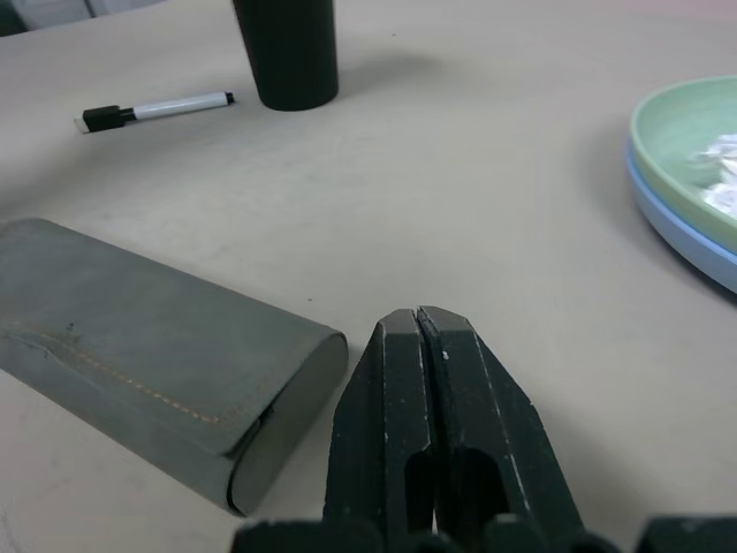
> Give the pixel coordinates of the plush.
Can't see any plush
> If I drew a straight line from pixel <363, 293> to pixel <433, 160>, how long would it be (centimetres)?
9.8
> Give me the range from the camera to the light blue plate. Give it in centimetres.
14.7
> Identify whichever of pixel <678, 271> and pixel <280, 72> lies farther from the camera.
pixel <280, 72>
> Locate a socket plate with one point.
Socket plate not found
